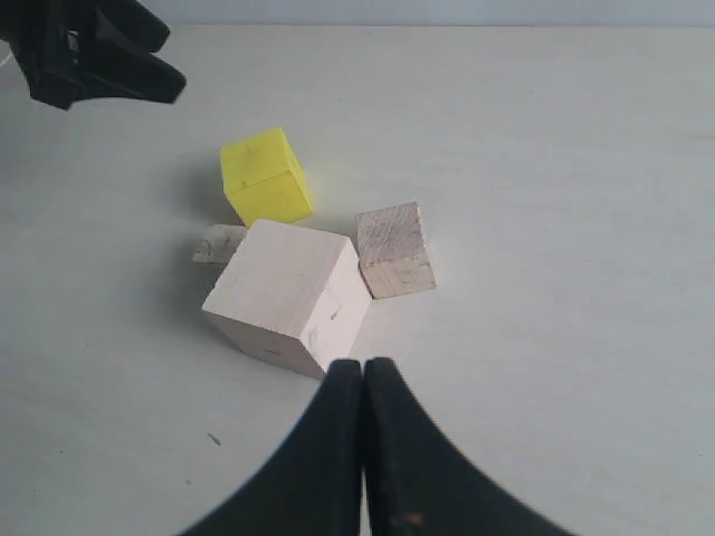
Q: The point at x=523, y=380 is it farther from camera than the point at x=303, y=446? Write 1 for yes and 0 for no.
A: 1
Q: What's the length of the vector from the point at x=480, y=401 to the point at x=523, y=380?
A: 32 millimetres
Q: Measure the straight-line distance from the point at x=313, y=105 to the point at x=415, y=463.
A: 562 millimetres
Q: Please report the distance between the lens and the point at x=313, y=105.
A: 605 millimetres
